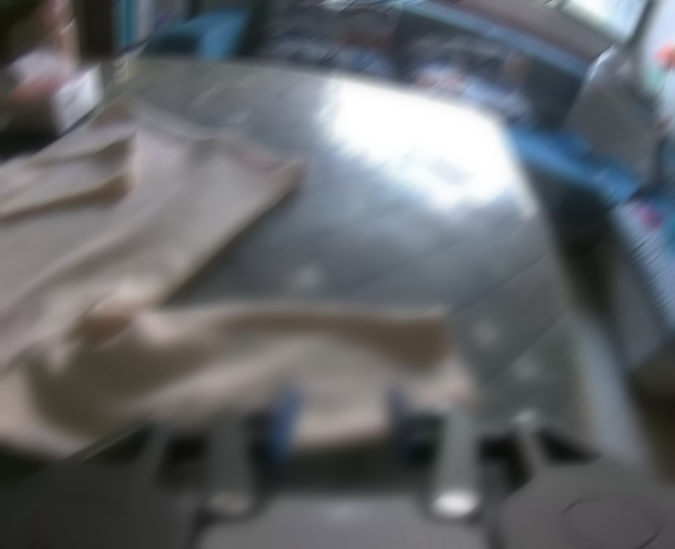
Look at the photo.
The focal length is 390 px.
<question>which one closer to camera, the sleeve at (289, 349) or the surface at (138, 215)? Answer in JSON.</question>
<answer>{"value": "sleeve at (289, 349)"}</answer>
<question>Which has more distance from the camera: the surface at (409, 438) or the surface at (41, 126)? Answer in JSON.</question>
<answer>{"value": "surface at (41, 126)"}</answer>
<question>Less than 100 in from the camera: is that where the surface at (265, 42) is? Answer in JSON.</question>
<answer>{"value": true}</answer>
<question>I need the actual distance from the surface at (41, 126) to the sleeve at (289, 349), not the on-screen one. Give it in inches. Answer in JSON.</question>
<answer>{"value_in": 17.6}</answer>
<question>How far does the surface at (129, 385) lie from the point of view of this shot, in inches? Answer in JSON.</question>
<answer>{"value_in": 7.1}</answer>
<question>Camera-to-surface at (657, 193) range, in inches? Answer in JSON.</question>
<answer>{"value_in": 57.6}</answer>
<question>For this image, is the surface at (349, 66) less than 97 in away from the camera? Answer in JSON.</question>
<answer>{"value": true}</answer>
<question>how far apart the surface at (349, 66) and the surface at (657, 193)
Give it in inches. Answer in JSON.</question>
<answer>{"value_in": 65.6}</answer>
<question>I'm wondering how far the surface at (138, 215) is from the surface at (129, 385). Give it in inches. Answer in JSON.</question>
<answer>{"value_in": 5.8}</answer>
